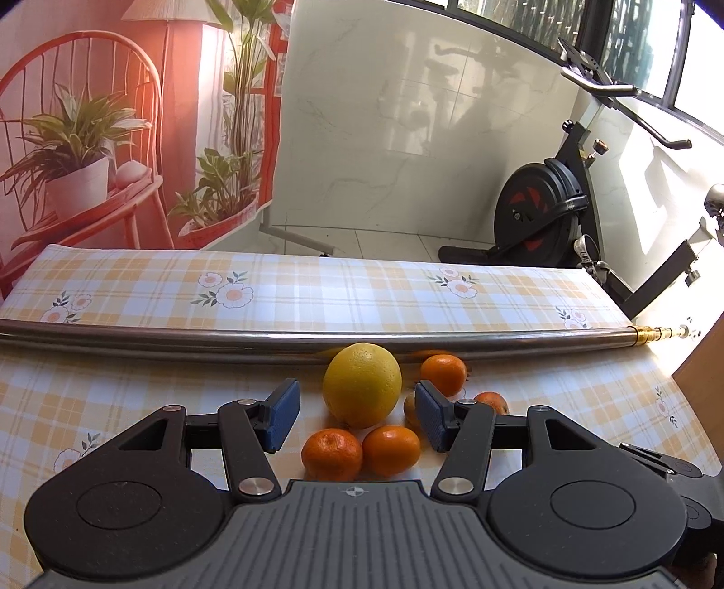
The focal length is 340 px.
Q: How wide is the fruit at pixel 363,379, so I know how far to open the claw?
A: about 5.5cm
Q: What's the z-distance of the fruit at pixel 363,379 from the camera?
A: about 22.2cm
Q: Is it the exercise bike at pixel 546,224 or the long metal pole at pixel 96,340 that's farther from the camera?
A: the exercise bike
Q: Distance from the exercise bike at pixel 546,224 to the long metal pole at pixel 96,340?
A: about 123.2cm
